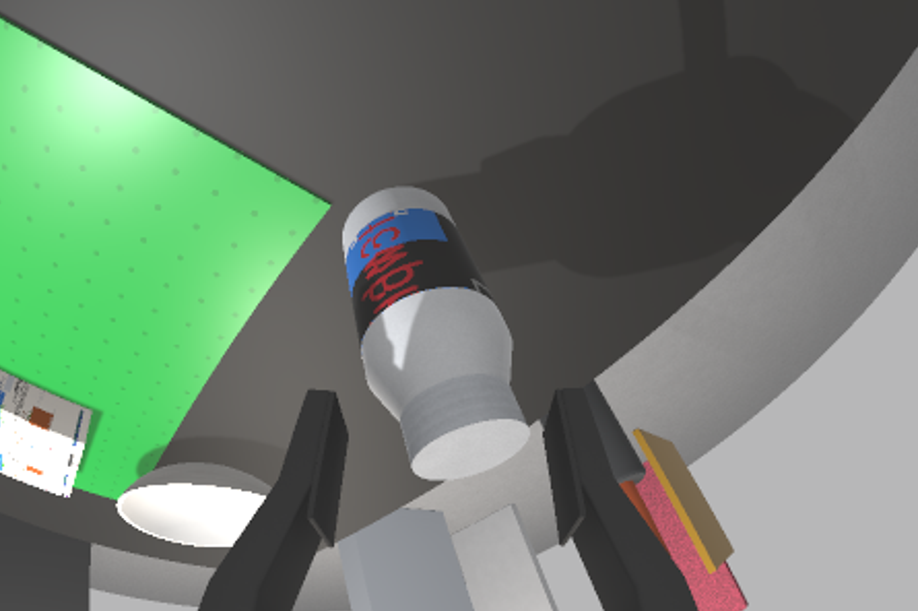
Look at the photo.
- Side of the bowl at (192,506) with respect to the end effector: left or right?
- Left.
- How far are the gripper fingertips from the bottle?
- ~0.025 m.
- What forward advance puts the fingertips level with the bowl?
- ~0.034 m.
